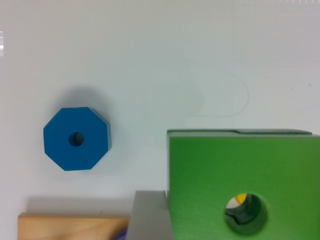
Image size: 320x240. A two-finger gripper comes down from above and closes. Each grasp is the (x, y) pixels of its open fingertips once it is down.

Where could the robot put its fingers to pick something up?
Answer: [[68, 101], [92, 174]]

